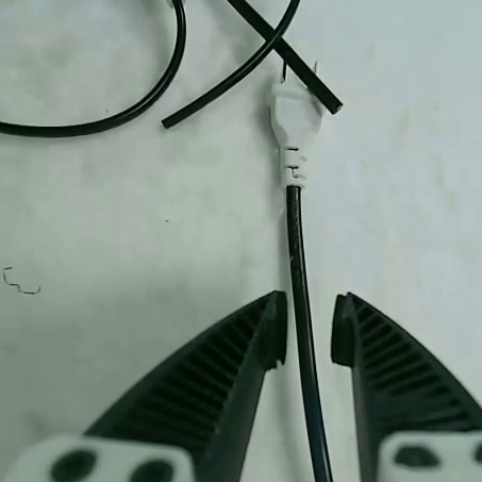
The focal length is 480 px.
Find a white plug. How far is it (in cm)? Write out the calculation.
Pixel: (297, 112)
Edge pixels: (296, 83), (296, 185)
Apparent size = 185 - 83 = 102 px
Actual size ≈ 3.9 cm
Depth = focal length × actual size / apparent size = 480 × 3.9 / 102 = 18.4 cm
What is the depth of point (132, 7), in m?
0.189
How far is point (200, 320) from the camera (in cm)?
15.8
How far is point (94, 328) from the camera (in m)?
0.151
